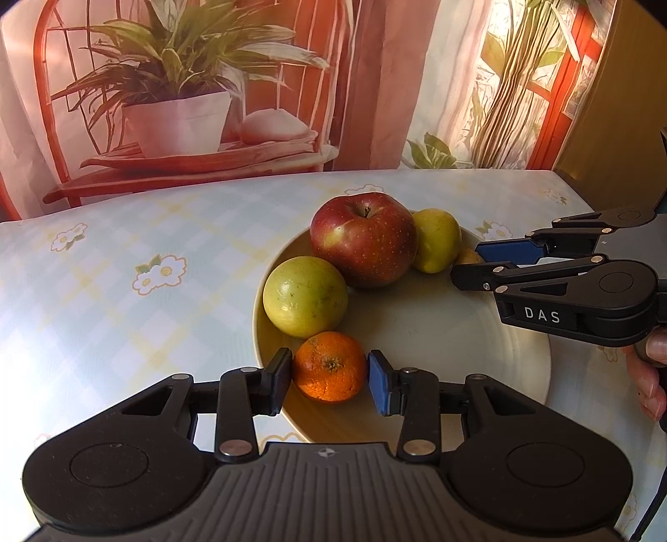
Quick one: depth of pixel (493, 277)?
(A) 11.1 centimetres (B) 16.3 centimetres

(B)

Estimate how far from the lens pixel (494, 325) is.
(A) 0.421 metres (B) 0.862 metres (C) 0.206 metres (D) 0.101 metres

(C)

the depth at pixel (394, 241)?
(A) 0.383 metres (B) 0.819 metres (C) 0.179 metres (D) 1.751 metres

(C)

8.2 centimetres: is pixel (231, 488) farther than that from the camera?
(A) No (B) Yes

(A)

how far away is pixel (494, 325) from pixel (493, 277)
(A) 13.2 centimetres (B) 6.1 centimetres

(B)

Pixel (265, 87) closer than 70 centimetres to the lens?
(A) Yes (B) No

(A)

